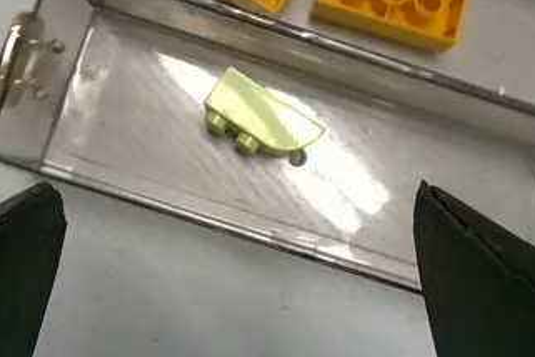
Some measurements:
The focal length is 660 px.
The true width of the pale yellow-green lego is one inch.
